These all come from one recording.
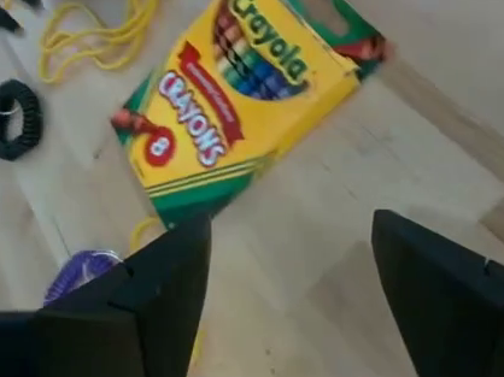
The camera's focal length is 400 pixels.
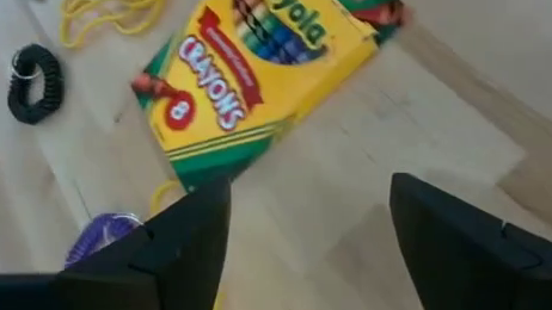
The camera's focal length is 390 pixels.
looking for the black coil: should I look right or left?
Left
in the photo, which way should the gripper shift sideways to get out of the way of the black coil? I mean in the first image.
Right
